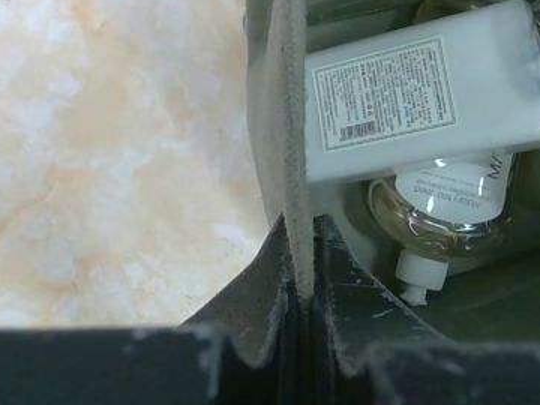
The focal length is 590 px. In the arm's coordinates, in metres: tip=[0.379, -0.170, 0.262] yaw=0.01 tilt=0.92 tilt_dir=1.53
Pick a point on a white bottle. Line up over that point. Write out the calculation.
White bottle: pixel (446, 89)
Where the gripper would land: (294, 199)
Error right in the image: about 0.077 m
Error up in the image: about 0.058 m
Image right, in the arm's axes = (cos(yaw), sin(yaw)) = (cos(0.01), sin(0.01)) = (1.000, 0.010)
Image up, in the arm's axes = (-sin(yaw), cos(yaw)) = (-0.010, 1.000)
Move = error right * image right + error up * image up = 0.077 * (1.000, 0.010) + 0.058 * (-0.010, 1.000) = (0.076, 0.059) m
Target = tip + move = (0.379, -0.170) + (0.076, 0.059) = (0.455, -0.111) m
Distance to move = sqrt(0.076^2 + 0.059^2) = 0.096 m
Already lined up (within 0.02 m)? 0.096 >= 0.02, so no
